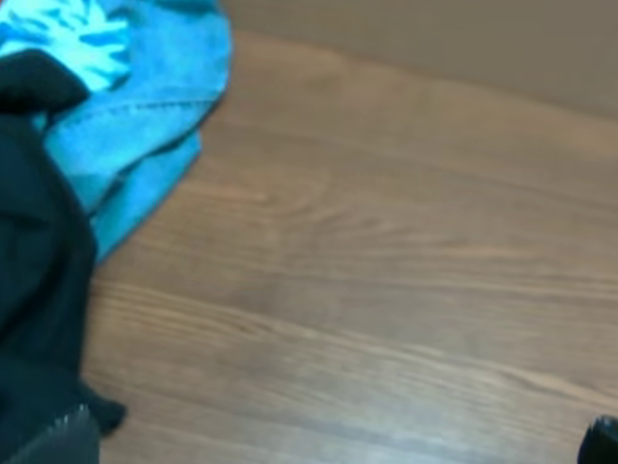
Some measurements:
> Tell me the sideways offset of the cloth at 0,290 relative to the end effector. In mm, please. Leave out the unit. Positive means right.
-197
> How far should the end effector advance along its axis to be level with the cloth at 0,290 in mm? Leave out the unit.
182
